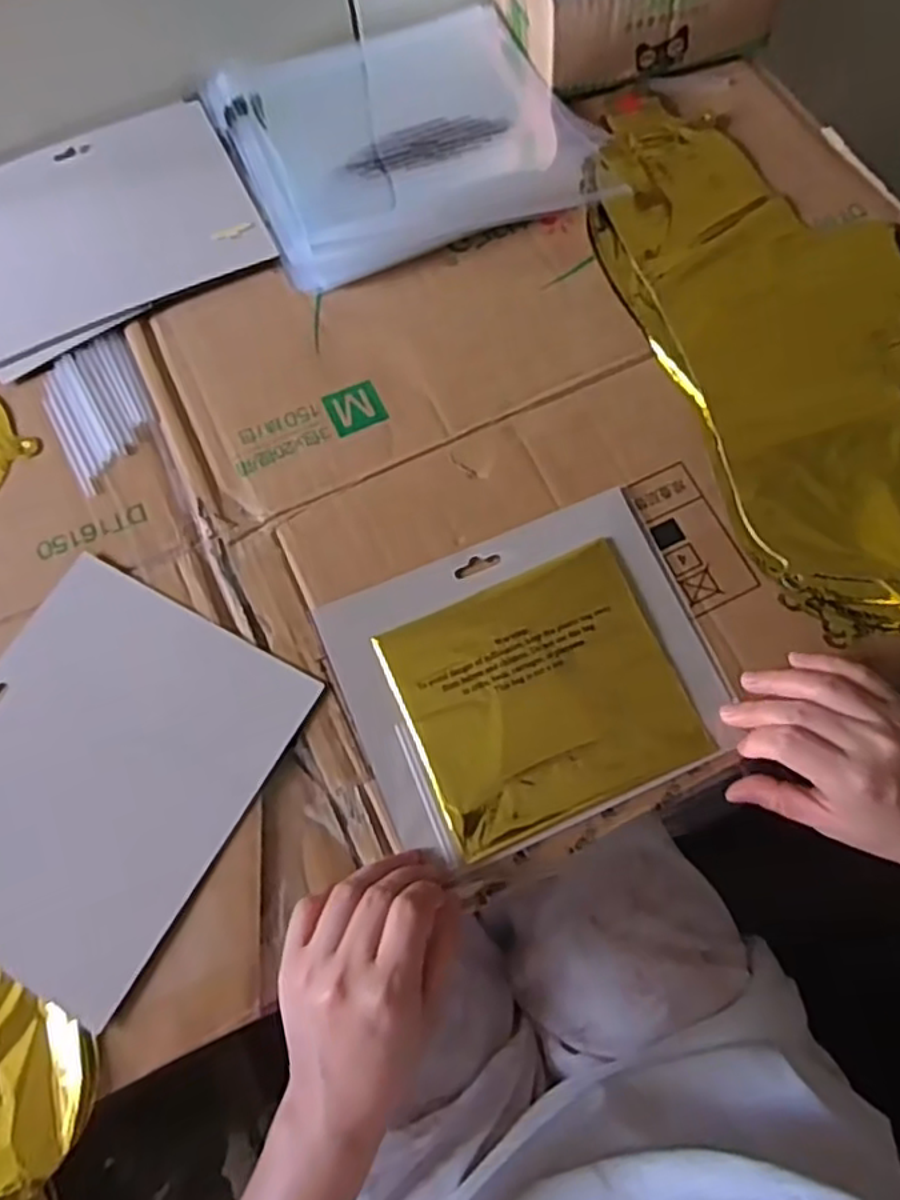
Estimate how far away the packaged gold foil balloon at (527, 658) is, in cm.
45.2
